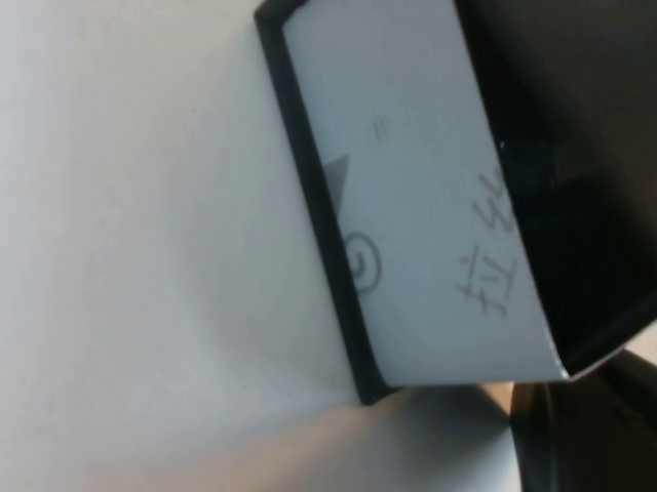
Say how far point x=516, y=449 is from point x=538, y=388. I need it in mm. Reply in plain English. Measured point to point, point x=516, y=449 and point x=538, y=388 are 19 mm apart.
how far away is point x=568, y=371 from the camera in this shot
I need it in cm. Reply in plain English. The distance between the lens and point x=568, y=371 is 8.8 cm.
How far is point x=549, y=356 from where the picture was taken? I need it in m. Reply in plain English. Relative to the camera, point x=549, y=356 sits at a depth of 0.088 m.
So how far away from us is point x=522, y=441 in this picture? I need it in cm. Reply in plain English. The camera is separated from point x=522, y=441 by 10.8 cm.
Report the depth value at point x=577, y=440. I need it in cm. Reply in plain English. Looking through the camera, point x=577, y=440 is about 7.5 cm away.
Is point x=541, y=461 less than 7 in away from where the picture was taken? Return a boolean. True
